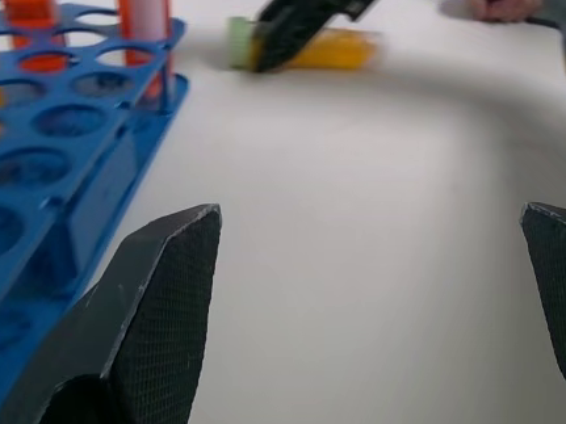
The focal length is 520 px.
I'm wondering how far the blue rack at (22, 200) is from the spot at (332, 399).
4.8 inches

Is the spot at (122, 209) nearer to the point the photo was taken from than the blue rack at (22, 200)?
No

How far from the spot at (478, 97) is the spot at (122, 209)?
10.7 inches

Check the photo: how much farther is the spot at (380, 383) than the spot at (154, 344)?
4.5 inches

